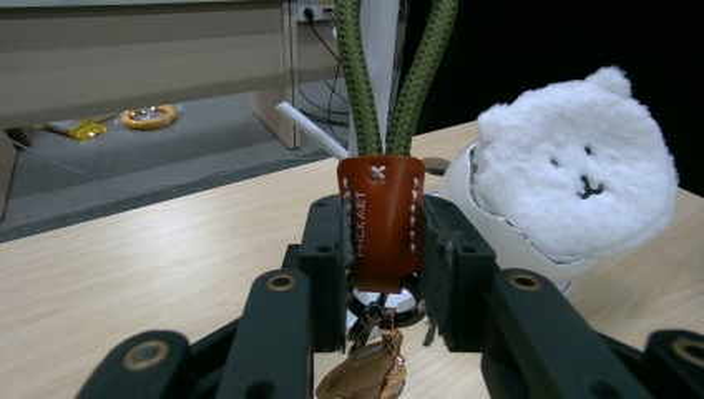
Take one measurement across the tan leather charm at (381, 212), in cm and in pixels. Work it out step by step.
Real size: about 3.6 cm
Edges: (381, 157), (381, 291)
Size in pixels = 291 - 157 = 134 px
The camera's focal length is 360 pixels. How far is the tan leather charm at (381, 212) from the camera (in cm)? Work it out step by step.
Distance = focal length * real size / size in pixels = 360 * 3.6 / 134 = 9.7 cm
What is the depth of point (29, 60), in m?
1.112
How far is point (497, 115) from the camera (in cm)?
25.4
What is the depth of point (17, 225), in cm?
126.8
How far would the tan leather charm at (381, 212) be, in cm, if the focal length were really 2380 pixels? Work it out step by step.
Distance = focal length * real size / size in pixels = 2380 * 3.6 / 134 = 63.9 cm
